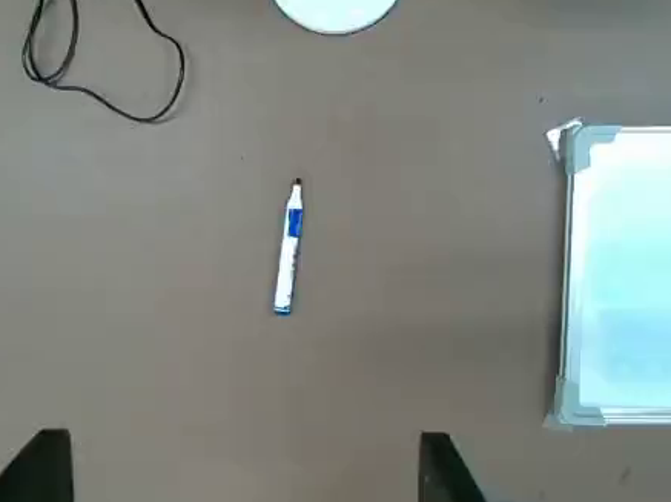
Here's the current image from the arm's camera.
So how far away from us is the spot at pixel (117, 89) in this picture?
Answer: 58 cm
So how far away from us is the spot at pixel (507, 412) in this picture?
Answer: 63 cm
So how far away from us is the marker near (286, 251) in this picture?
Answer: 59 cm
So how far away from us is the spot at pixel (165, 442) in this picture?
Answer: 61 cm
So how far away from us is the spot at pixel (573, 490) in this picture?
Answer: 64 cm
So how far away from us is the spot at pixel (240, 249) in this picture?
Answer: 60 cm
